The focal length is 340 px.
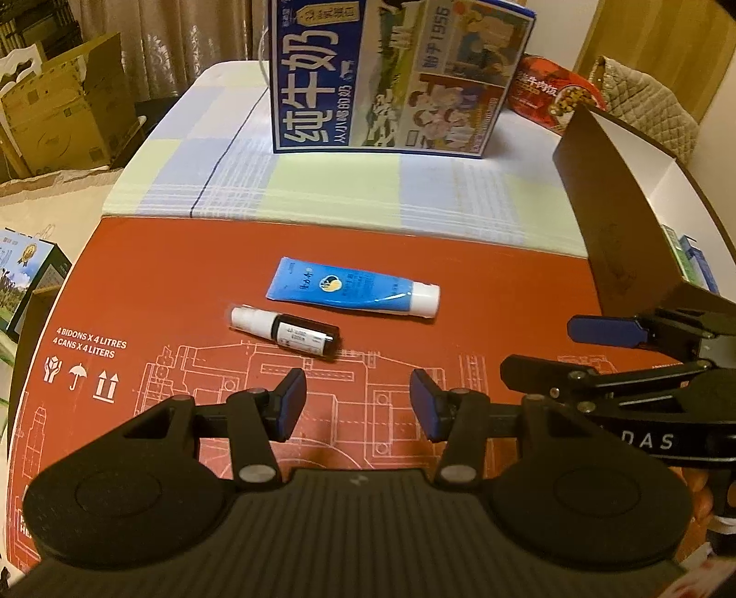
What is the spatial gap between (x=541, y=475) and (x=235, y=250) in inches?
11.93

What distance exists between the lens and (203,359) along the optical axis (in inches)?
9.61

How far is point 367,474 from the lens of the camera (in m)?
0.061

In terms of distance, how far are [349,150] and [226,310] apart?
0.814ft

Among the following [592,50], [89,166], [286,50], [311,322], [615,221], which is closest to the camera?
[311,322]

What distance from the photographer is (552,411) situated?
81 mm

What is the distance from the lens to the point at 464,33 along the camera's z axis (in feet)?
0.881

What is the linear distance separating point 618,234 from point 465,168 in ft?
0.689

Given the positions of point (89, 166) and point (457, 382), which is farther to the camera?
point (89, 166)

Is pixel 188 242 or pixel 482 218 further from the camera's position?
pixel 482 218

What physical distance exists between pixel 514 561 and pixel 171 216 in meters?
0.383

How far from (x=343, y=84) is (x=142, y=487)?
37.4 cm

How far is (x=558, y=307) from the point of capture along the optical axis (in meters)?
0.309

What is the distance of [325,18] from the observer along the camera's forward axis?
0.248 metres

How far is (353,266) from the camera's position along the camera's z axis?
12.20 inches

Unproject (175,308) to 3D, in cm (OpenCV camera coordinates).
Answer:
(-15.7, 1.4, 26.5)

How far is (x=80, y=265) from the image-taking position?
27.5cm

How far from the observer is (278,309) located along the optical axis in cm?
27.7

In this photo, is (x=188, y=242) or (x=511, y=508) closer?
(x=511, y=508)

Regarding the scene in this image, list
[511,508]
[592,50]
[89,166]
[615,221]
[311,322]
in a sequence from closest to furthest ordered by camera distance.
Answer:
[511,508]
[311,322]
[615,221]
[592,50]
[89,166]

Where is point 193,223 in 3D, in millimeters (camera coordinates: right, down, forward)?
(-169, -70, 319)

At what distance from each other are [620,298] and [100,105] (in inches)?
50.07

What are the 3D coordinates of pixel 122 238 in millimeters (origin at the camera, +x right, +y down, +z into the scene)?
(-253, -58, 301)
